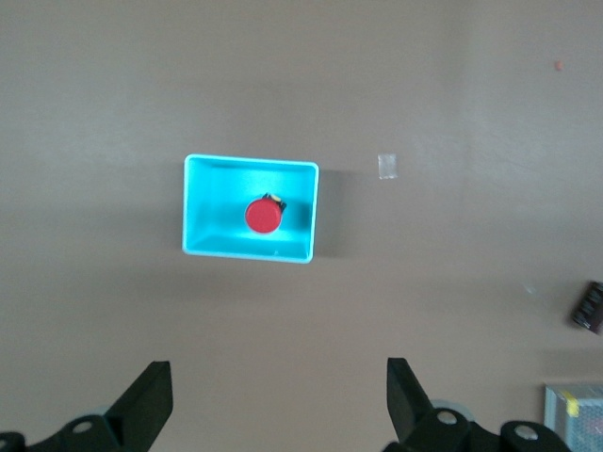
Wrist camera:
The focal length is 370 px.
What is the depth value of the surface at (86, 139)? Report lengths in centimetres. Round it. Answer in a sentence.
The camera is separated from the surface at (86, 139) by 46 cm.
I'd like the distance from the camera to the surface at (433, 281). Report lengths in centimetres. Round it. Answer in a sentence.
The z-distance from the camera to the surface at (433, 281) is 47 cm.
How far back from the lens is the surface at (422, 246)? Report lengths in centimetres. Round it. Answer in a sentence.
As far as I can tell, the surface at (422, 246) is 47 cm from the camera.
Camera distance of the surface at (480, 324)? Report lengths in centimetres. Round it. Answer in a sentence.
The photo places the surface at (480, 324) at a depth of 48 cm.
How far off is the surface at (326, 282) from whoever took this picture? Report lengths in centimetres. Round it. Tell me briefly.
The surface at (326, 282) is at a depth of 48 cm.
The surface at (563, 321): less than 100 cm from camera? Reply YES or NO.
YES.
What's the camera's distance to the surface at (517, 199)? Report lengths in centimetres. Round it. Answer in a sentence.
Along the camera's viewing axis, the surface at (517, 199) is 45 cm out.
